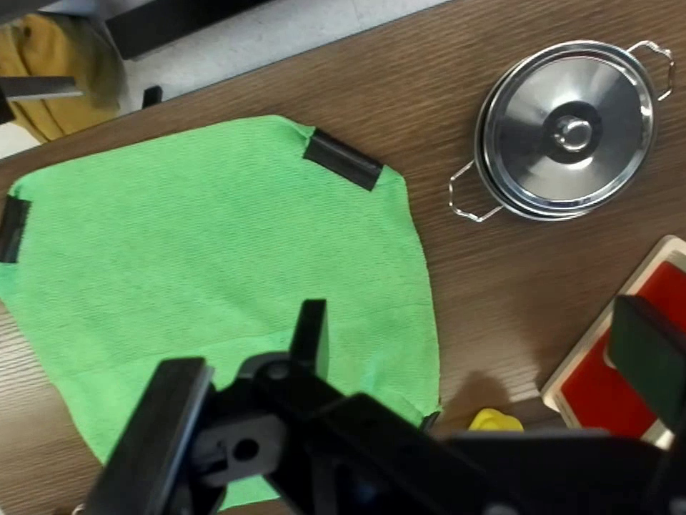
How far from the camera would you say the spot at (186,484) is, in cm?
The image puts the spot at (186,484) at a depth of 8.8 cm.
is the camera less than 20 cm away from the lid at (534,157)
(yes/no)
No
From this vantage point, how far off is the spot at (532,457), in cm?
The distance from the camera to the spot at (532,457) is 8.8 cm.
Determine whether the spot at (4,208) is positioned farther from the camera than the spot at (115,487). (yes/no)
Yes
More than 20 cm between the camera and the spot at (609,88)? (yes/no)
Yes
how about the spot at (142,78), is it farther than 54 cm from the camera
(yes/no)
Yes
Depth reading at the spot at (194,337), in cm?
From the viewpoint of this photo, the spot at (194,337) is 39.0 cm away.
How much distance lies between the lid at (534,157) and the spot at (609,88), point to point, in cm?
Measured point to point, the lid at (534,157) and the spot at (609,88) are 5.5 cm apart.
